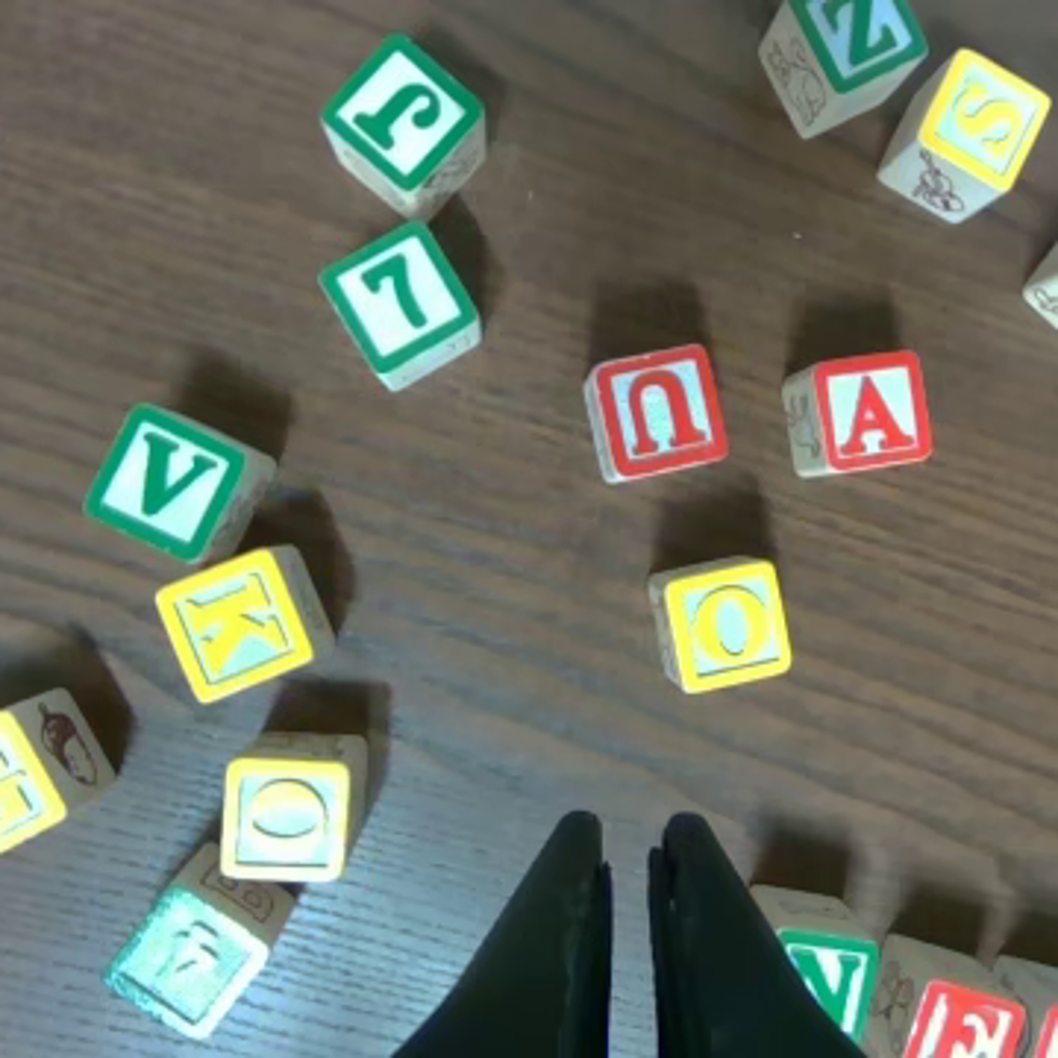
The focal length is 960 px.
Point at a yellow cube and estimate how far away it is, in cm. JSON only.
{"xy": [718, 606], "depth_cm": 24.7}
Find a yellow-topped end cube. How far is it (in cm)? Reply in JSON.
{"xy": [301, 774], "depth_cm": 23.4}
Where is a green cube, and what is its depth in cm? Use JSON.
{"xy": [398, 295], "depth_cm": 23.6}
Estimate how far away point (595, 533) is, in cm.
27.3
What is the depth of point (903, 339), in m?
0.284
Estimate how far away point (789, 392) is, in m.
0.271
